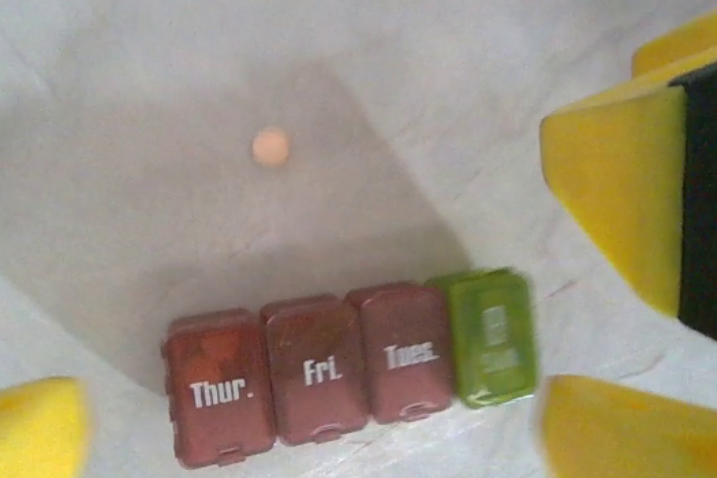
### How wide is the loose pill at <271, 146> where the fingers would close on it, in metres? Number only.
0.012

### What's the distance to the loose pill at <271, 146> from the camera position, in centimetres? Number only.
16.8

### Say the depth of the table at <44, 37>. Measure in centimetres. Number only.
15.5

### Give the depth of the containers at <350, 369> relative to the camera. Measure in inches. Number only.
6.1

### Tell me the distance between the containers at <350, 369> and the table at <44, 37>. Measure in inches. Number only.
5.2

